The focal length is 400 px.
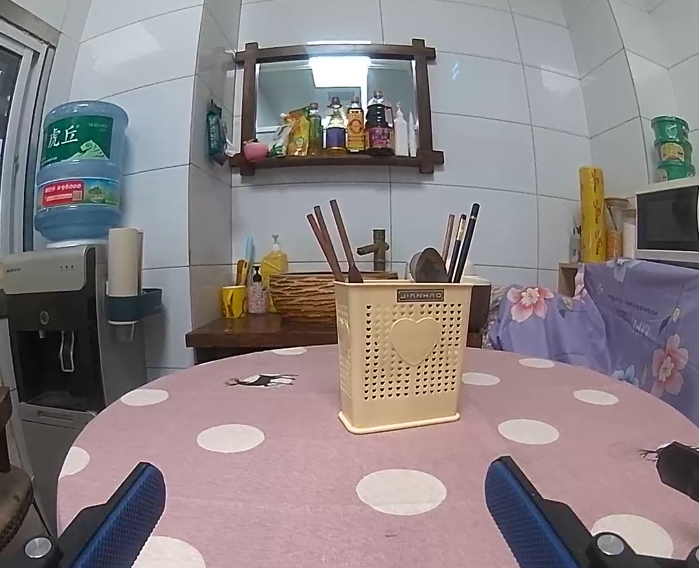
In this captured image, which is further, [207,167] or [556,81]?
[556,81]

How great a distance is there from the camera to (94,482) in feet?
0.83

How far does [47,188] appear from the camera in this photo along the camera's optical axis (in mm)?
791

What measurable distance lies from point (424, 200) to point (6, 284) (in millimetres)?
1388

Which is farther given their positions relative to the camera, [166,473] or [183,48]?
[183,48]

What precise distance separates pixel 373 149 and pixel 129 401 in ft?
3.72

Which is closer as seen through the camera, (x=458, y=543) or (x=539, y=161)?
(x=458, y=543)

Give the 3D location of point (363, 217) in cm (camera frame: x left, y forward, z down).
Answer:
(-5.2, 145.1, -24.6)

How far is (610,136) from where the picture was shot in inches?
49.88

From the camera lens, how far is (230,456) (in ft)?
1.08

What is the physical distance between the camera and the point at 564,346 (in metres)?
0.93

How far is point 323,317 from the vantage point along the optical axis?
1050mm

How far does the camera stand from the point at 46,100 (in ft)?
3.00

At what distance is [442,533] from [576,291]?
123.6cm

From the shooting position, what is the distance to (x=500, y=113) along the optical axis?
4.684 feet

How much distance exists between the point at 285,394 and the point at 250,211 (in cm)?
106.3

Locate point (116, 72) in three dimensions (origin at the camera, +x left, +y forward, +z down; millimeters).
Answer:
(742, 1023, -746)

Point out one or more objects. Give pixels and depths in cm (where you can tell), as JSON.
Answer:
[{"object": "water dispenser", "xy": [59, 317]}, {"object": "round pink polka-dot table", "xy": [312, 537], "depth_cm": 21.9}, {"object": "cream perforated utensil holder", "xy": [404, 357], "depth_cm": 39.7}, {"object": "dark spoon", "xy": [430, 265], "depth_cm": 44.8}, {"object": "wooden sideboard", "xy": [260, 333], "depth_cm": 100.2}, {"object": "microwave", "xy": [694, 219]}]
